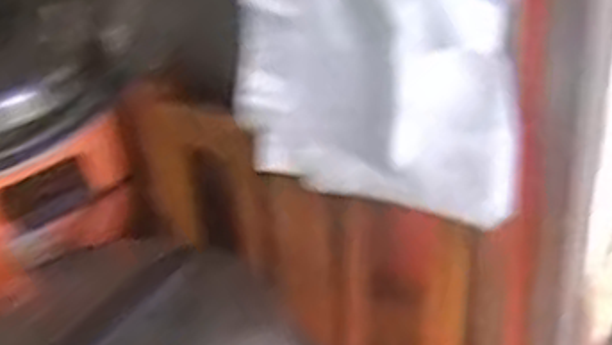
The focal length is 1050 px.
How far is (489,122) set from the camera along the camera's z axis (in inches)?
31.23

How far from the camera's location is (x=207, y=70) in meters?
1.07

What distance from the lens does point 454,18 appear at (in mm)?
760

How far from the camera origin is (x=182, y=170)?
3.394 feet

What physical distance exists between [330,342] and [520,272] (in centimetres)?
20.0

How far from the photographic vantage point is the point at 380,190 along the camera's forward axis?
860 millimetres

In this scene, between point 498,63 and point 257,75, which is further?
point 257,75

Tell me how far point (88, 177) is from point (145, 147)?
0.06m

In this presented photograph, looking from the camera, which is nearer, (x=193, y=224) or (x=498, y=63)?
(x=498, y=63)

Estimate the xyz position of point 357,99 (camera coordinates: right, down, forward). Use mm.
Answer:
(41, -58, 826)

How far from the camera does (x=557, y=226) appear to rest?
0.95m

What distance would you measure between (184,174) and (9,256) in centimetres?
18.8

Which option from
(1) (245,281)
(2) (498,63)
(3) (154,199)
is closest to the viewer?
(2) (498,63)

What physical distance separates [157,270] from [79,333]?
87mm

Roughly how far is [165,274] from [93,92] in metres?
0.20

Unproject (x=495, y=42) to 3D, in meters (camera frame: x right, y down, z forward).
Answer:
(0.139, -0.096, 0.761)

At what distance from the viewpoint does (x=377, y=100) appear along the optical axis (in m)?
0.81

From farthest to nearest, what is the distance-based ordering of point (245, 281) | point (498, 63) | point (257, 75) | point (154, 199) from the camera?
point (154, 199) > point (245, 281) > point (257, 75) > point (498, 63)

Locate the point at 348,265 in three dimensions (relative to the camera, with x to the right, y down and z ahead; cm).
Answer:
(4.1, 8.9, 100.9)

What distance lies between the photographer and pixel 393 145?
82.3 cm

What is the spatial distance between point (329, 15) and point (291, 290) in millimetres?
317

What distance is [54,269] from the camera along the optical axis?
1.05 meters

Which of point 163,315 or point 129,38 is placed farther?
point 129,38
